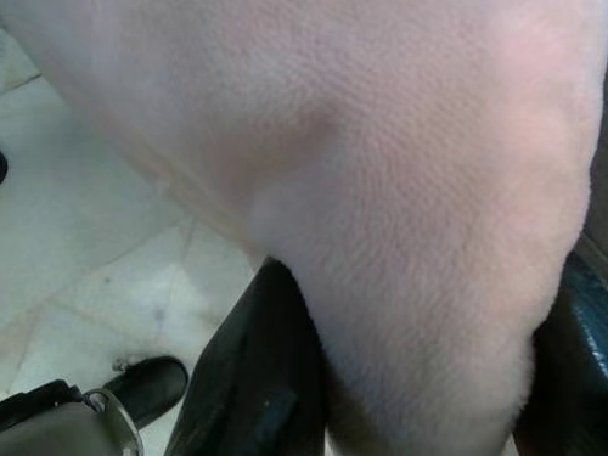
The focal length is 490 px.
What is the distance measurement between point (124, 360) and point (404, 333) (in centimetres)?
61.4

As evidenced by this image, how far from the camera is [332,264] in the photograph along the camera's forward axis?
0.201 ft

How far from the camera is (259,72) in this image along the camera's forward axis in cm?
6.1

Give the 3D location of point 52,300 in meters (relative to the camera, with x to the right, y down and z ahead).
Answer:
(-0.308, 0.089, 0.607)

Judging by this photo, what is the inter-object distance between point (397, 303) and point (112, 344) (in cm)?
61.7

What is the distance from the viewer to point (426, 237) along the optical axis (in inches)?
2.20

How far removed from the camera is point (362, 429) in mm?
67

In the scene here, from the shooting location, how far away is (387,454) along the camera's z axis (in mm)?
66

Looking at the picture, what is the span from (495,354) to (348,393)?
0.067ft

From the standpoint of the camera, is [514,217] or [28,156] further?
[28,156]

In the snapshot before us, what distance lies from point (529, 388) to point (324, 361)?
27 mm

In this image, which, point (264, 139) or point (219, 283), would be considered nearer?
point (264, 139)

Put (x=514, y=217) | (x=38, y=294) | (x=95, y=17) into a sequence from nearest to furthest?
(x=514, y=217), (x=95, y=17), (x=38, y=294)

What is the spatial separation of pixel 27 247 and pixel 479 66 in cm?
66.6

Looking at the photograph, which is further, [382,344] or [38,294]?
[38,294]

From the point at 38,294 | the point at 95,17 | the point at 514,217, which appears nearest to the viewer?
the point at 514,217

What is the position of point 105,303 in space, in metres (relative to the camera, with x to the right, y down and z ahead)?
(-0.247, 0.093, 0.614)

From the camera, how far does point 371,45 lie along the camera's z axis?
5.8 cm

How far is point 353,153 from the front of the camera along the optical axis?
5.8 centimetres

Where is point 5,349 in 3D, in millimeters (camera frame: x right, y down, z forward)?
(-356, 145, 592)

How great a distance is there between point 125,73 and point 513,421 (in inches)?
2.96

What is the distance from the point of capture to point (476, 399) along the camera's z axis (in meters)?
0.06

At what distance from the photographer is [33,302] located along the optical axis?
60.4 centimetres
